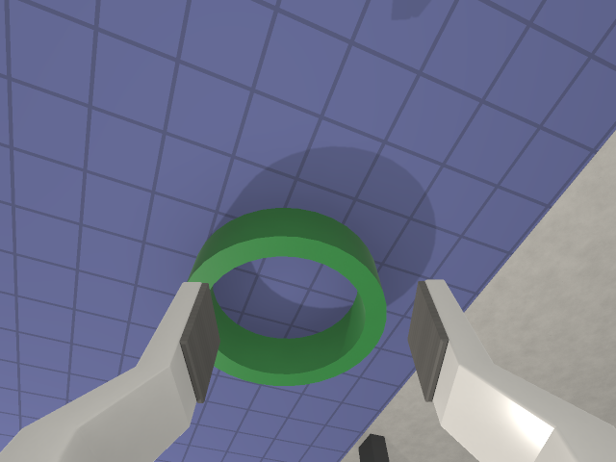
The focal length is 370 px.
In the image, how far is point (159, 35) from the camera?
12.9 cm

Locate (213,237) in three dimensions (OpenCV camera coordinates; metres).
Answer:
(-0.044, 0.003, 0.168)

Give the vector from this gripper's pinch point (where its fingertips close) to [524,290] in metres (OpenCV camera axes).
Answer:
(0.747, 0.181, 1.159)

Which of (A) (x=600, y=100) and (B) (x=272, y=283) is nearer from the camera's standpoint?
(A) (x=600, y=100)

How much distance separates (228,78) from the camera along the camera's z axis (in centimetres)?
13.7

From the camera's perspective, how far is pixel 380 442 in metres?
1.70

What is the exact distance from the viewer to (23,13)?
12.5cm

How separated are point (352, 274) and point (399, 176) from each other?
4.7 centimetres

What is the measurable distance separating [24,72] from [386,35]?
0.436 feet

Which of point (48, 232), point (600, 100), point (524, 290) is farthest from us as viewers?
point (524, 290)

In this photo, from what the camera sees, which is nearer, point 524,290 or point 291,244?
point 291,244

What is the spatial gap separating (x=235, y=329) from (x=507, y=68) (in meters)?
0.17

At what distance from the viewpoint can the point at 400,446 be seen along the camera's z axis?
1787mm

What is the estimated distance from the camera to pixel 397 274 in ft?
0.62

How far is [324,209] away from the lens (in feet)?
0.55

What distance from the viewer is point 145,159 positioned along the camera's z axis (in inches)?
6.03

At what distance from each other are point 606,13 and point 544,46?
0.02 meters

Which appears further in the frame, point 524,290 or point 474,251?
point 524,290

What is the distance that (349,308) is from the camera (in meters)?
0.20

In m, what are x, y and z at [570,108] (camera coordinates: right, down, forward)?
(0.105, -0.049, 0.146)

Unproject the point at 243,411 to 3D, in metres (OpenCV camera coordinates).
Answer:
(-0.044, 0.123, 0.249)

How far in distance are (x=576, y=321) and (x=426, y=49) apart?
1601mm

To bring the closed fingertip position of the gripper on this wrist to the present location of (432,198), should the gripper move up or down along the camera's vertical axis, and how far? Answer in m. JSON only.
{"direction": "up", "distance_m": 0.039}

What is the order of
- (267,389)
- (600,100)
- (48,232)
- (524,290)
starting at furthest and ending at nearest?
(524,290) > (267,389) > (48,232) > (600,100)

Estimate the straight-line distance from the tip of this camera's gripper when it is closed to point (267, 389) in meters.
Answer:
0.15

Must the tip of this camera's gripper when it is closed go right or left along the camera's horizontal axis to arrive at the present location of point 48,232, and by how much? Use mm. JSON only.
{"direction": "left", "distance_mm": 123}

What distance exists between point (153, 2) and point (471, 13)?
10.9 cm
